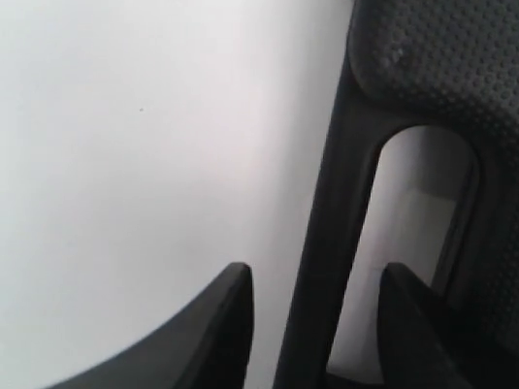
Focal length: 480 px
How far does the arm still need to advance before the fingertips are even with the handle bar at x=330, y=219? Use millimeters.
Approximately 14 millimeters

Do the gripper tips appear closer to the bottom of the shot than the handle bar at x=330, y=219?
Yes

